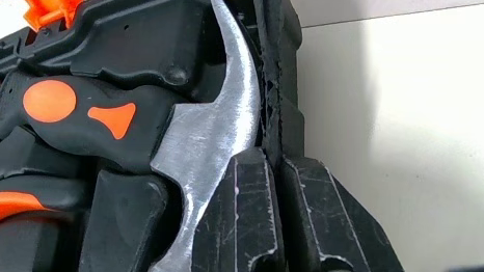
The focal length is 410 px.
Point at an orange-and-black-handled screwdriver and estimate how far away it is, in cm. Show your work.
Position in the image: (81, 115)
Opposite edges: (75, 154), (95, 80)
Size in the image = √((95 - 75)² + (154 - 80)²) = 77 px
True size ≈ 2.8 cm
Distance = focal length · true size / size in the image = 410 · 2.8 / 77 = 14.9 cm
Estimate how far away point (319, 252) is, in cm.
6.3
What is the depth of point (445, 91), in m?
0.12
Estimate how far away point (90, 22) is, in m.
0.17
